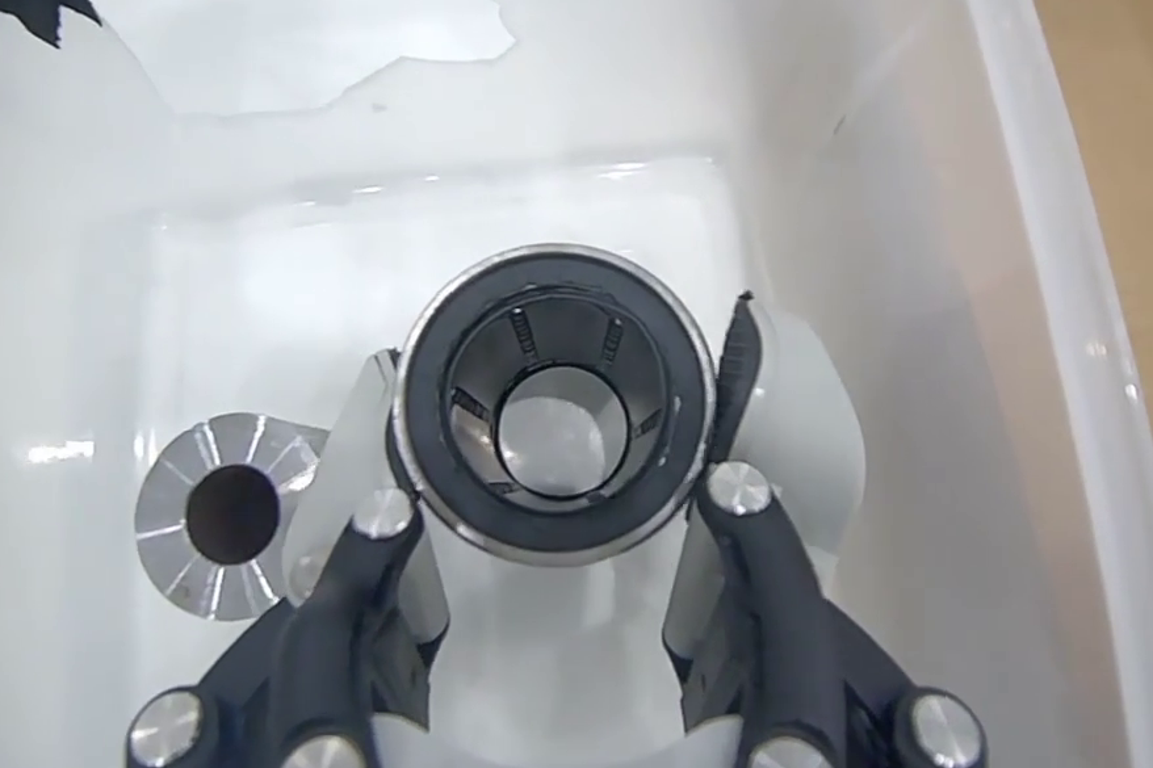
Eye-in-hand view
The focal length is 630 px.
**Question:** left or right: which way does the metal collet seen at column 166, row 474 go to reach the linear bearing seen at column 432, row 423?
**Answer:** right

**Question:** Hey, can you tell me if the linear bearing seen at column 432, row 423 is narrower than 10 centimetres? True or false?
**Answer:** True

